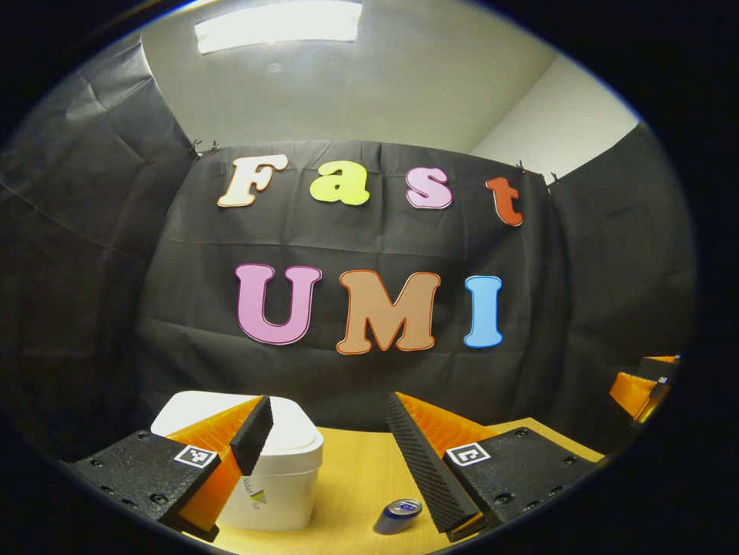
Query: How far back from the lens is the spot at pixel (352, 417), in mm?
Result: Estimated at 693 mm.
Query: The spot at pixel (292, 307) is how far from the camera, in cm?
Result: Estimated at 71.2 cm.
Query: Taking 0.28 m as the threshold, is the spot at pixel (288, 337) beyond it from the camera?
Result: Yes
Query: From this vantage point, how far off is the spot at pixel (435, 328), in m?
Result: The spot at pixel (435, 328) sits about 0.754 m away.
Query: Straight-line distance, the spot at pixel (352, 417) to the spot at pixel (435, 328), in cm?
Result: Estimated: 43.3 cm.
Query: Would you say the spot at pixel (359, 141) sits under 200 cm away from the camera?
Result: Yes
